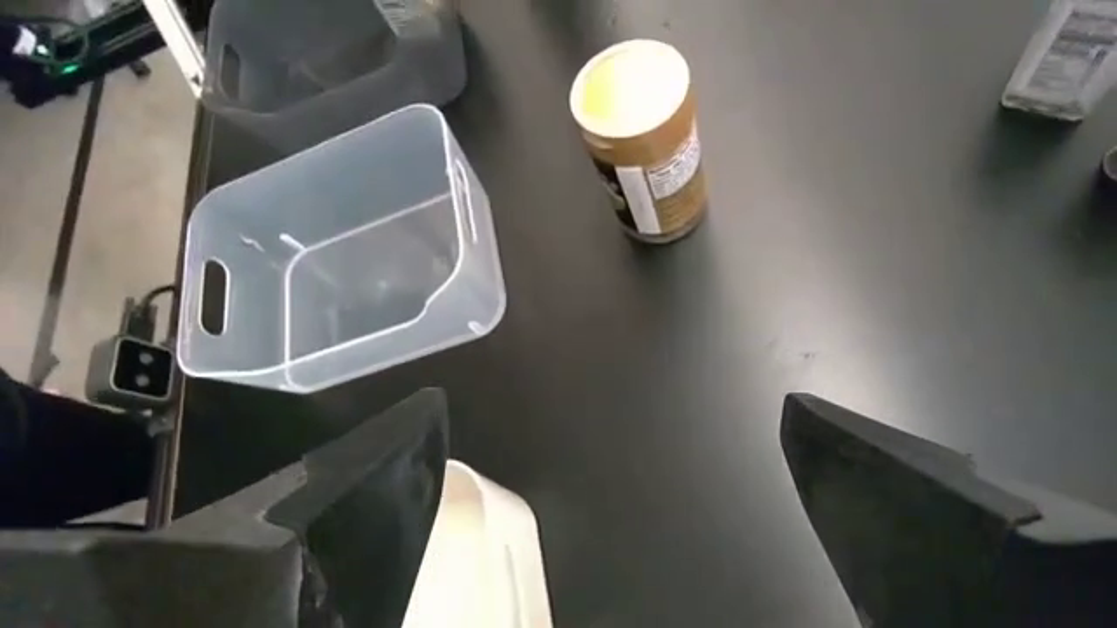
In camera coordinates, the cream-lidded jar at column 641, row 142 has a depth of 27.2 centimetres.
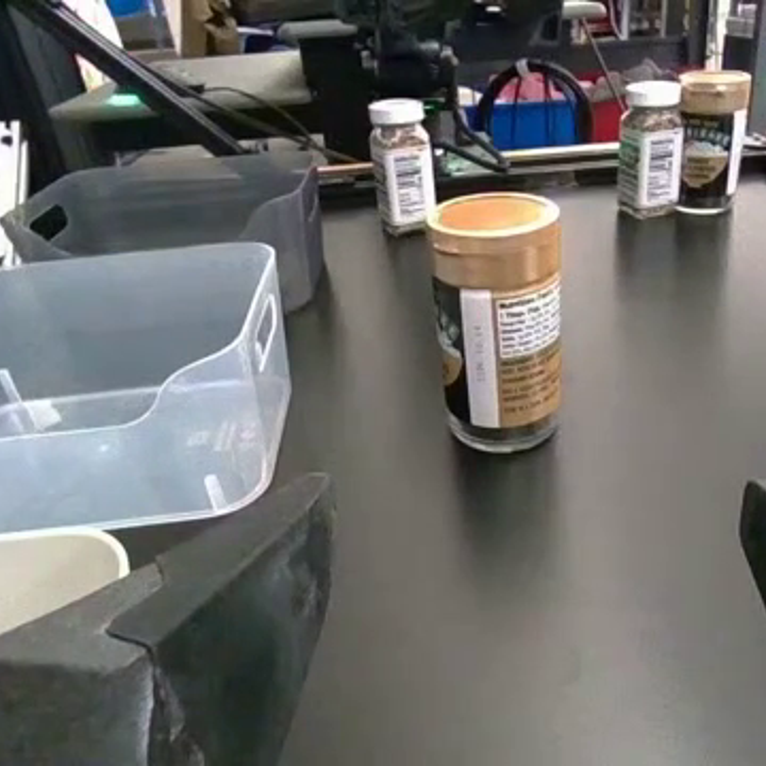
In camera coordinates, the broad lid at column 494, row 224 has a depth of 29.1 centimetres.
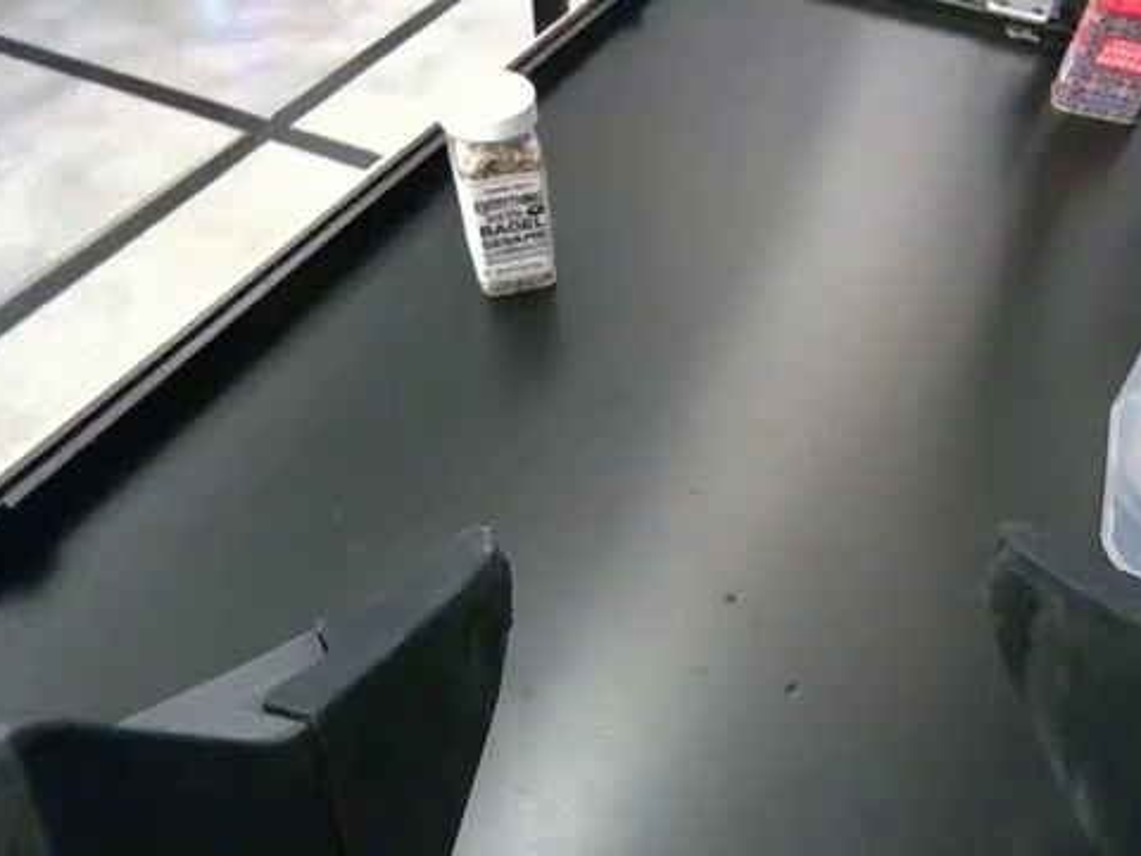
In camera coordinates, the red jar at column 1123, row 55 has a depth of 54.4 centimetres.
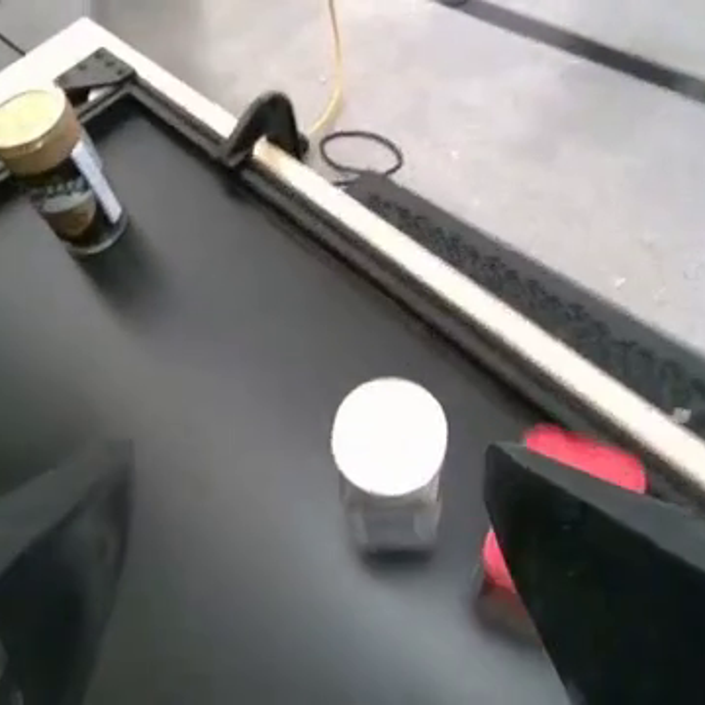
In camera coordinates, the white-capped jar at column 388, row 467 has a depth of 24.6 centimetres.
